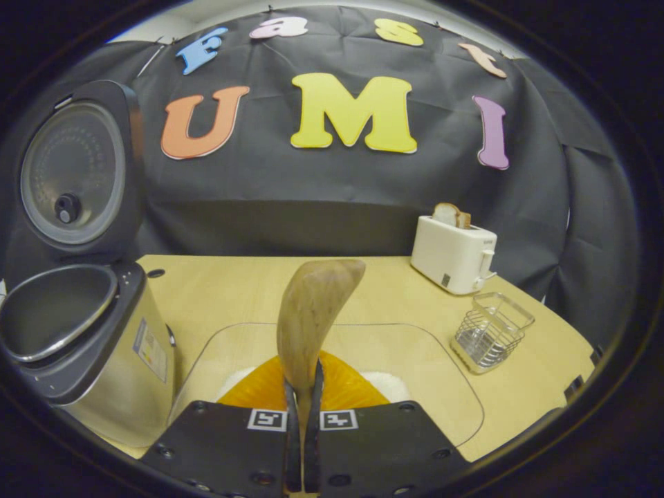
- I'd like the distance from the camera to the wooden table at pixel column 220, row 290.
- 43.6 cm.
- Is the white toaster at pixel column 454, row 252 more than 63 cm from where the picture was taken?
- No.
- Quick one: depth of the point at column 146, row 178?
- 59.6 cm.
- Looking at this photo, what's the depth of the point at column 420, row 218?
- 60.9 cm.
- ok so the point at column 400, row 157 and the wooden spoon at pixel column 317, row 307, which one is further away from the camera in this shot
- The point at column 400, row 157.
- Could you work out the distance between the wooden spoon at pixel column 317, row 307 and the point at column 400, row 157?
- 62.9 cm.
